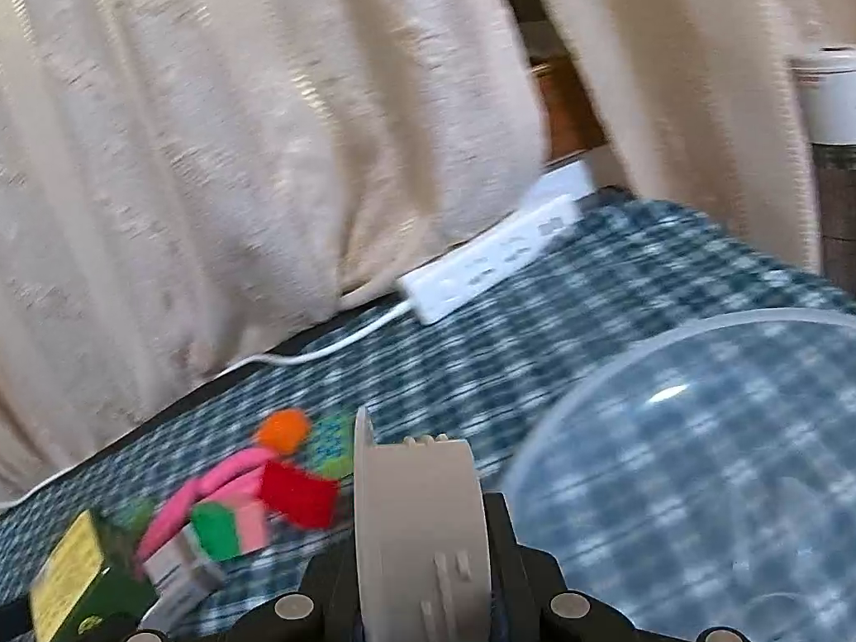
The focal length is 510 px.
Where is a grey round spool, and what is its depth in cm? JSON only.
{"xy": [417, 539], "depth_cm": 9.2}
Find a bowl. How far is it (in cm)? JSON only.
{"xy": [764, 317], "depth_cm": 22.8}
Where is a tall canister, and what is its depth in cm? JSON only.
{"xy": [839, 167], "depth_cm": 38.9}
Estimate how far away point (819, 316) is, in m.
0.202
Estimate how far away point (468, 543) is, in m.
0.092
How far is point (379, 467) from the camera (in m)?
0.103
